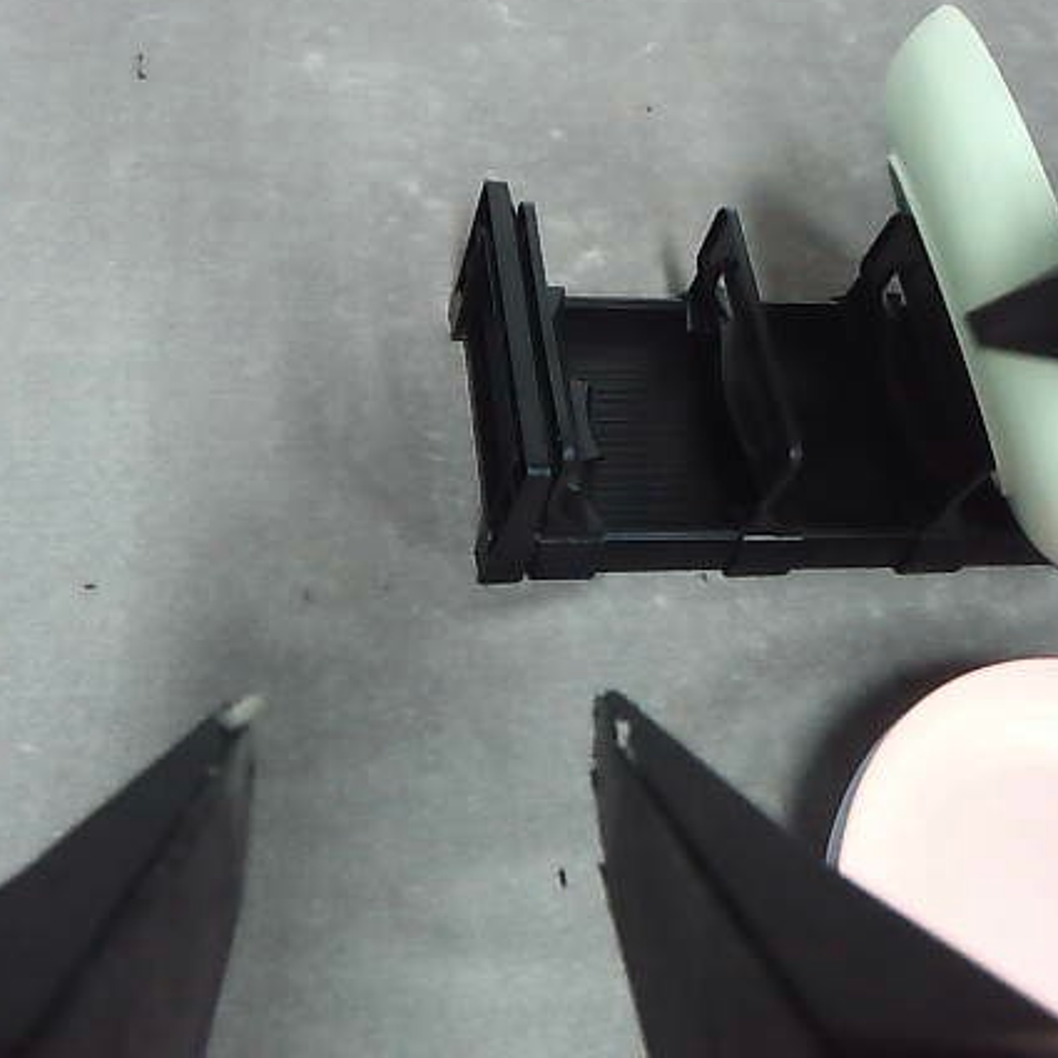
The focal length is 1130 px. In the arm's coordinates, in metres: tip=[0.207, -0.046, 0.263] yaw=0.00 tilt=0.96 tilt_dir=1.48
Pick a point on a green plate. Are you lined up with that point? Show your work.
Green plate: at (982, 173)
Where the gripper would land, going straight down: (324, 1043)
Gap right in the image ~ 0.157 m
Gap up in the image ~ 0.190 m
Image right, in the arm's axes = (cos(yaw), sin(yaw)) = (cos(0.00), sin(0.00)) = (1.000, 0.000)
Image up, in the arm's axes = (-sin(yaw), cos(yaw)) = (0.000, 1.000)
Move = gap right * image right + gap up * image up = 0.157 * (1.000, 0.000) + 0.190 * (0.000, 1.000) = (0.157, 0.190) m
New position = tip + move = (0.207, -0.046) + (0.157, 0.190) = (0.364, 0.144) m
Length of the move = sqrt(0.157**2 + 0.190**2) = 0.246 m
Lined up (within 0.02 m)? 0.246 >= 0.02, so no
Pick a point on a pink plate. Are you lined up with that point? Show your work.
Pink plate: at (1056, 837)
Where the gripper would land, going straight down: (324, 1043)
Gap right in the image ~ 0.242 m
Gap up in the image ~ 0.065 m
Image right, in the arm's axes = (cos(yaw), sin(yaw)) = (cos(0.00), sin(0.00)) = (1.000, 0.000)
Image up, in the arm's axes = (-sin(yaw), cos(yaw)) = (0.000, 1.000)
Move = gap right * image right + gap up * image up = 0.242 * (1.000, 0.000) + 0.065 * (0.000, 1.000) = (0.242, 0.065) m
New position = tip + move = (0.207, -0.046) + (0.242, 0.065) = (0.449, 0.019) m
Length of the move = sqrt(0.242**2 + 0.065**2) = 0.251 m
Lined up (within 0.02 m)? 0.251 >= 0.02, so no
